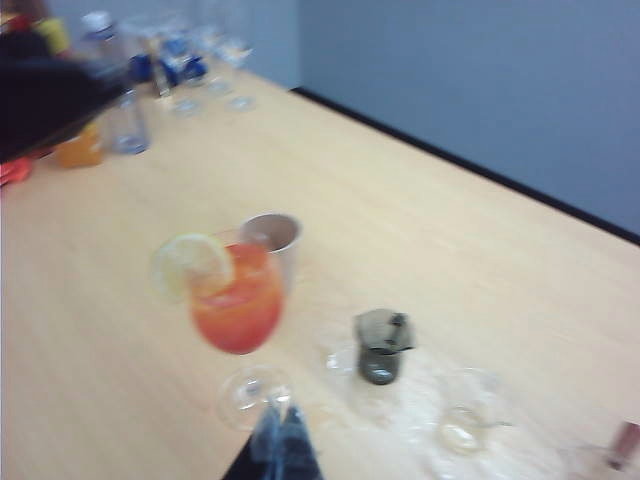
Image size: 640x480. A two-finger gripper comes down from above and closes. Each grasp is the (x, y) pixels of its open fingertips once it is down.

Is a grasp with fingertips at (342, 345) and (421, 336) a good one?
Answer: Yes

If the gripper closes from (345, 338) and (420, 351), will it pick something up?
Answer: Yes

